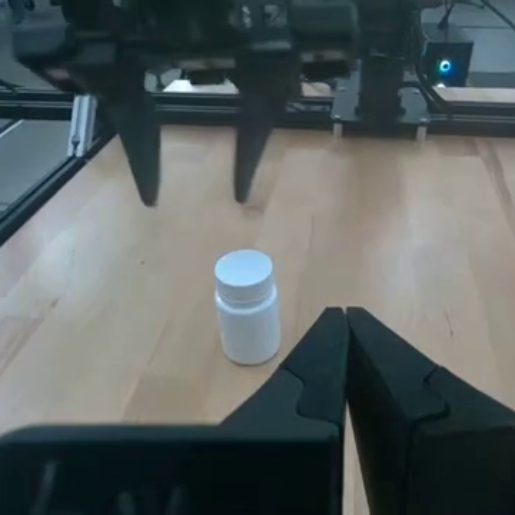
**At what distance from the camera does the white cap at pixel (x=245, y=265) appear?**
29.1 cm.

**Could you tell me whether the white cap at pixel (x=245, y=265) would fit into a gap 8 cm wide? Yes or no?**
Yes.

